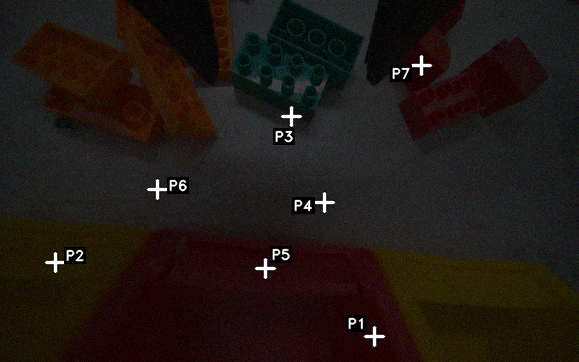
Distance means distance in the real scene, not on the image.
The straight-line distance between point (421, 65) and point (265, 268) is 17.7 cm.
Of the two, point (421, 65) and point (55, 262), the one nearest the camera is point (55, 262).
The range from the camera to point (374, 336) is 9.0 cm.
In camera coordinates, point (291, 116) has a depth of 16.0 cm.
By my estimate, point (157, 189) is 13.8 cm from the camera.
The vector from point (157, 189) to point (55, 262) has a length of 5.9 cm.
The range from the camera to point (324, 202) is 15.2 cm.
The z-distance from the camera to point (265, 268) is 10.1 cm.
